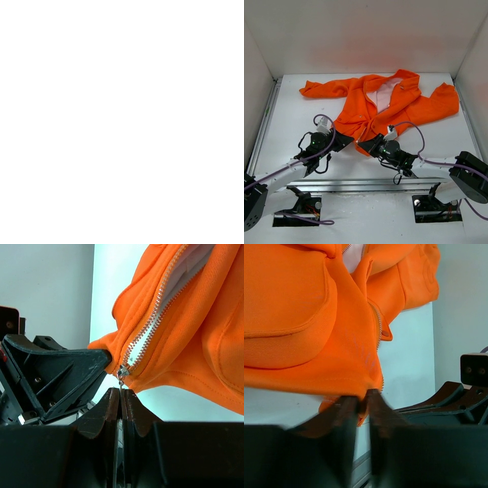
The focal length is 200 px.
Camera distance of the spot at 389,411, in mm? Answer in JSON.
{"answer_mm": 93}
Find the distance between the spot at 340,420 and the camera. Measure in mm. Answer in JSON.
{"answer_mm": 83}
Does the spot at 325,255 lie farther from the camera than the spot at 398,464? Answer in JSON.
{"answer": true}
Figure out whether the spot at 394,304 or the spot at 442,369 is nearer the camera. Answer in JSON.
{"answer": "spot at 394,304"}
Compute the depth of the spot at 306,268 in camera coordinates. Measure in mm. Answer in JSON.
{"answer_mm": 194}
